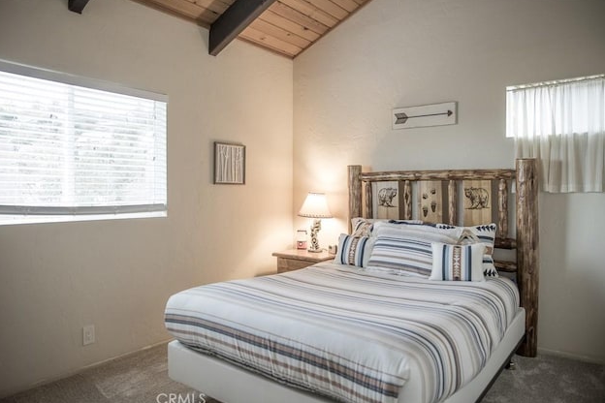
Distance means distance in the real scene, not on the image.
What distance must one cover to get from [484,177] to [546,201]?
1.49 ft

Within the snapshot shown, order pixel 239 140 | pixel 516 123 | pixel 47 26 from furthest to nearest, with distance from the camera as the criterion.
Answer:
pixel 239 140 > pixel 516 123 > pixel 47 26

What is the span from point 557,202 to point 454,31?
1.57 m

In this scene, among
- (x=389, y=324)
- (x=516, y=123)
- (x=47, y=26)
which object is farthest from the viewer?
(x=516, y=123)

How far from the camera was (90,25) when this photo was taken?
9.45 feet

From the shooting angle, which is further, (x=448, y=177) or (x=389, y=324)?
(x=448, y=177)

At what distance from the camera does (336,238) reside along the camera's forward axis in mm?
4307

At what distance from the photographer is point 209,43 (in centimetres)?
366

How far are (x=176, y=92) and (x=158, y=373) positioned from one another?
2.08 meters

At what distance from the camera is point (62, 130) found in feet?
9.03

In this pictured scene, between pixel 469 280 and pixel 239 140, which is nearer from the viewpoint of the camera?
pixel 469 280

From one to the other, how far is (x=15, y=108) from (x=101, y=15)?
880mm

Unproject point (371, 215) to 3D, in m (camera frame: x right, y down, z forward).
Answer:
(0.63, 0.13, 3.94)

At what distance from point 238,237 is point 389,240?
148cm

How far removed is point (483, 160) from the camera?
3410 millimetres

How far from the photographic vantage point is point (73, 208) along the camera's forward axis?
2.81 metres

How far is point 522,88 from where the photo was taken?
10.5 feet

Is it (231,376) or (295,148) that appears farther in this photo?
(295,148)

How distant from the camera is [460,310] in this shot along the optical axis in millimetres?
2135

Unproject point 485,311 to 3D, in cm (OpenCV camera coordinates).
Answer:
(96, 58, 228)

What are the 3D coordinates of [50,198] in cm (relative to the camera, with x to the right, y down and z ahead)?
(-159, -2, 272)

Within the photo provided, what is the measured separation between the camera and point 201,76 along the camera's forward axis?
11.9ft

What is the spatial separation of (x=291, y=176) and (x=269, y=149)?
1.45 feet
